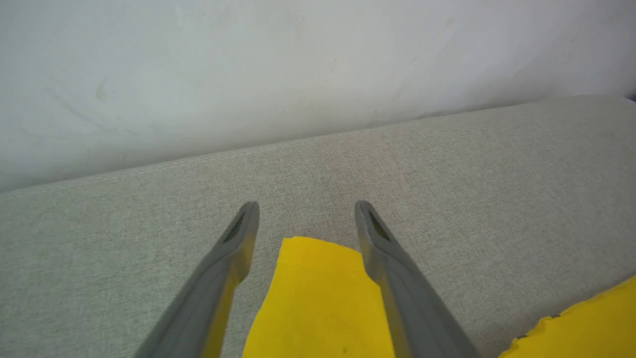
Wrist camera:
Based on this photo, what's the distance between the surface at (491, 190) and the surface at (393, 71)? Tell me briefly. Approximately 7.7 inches.
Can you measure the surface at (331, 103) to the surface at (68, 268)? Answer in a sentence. It's about 12.5 inches.
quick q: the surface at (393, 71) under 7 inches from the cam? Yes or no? No.
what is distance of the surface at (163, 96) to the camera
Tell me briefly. Estimated at 10.6 inches.
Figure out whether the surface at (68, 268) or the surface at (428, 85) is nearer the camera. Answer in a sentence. Pretty sure it's the surface at (68, 268).
